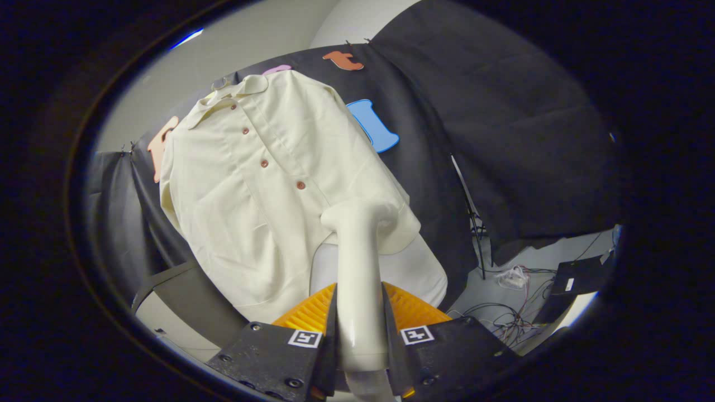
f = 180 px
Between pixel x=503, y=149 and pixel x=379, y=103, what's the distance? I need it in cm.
approx. 66.0cm
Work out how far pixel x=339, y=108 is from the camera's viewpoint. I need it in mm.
approx. 337mm
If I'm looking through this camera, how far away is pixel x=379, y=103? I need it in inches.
approx. 29.9in
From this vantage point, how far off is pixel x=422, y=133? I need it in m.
approx. 0.755m
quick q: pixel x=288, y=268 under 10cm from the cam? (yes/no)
no
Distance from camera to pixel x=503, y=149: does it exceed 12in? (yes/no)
yes
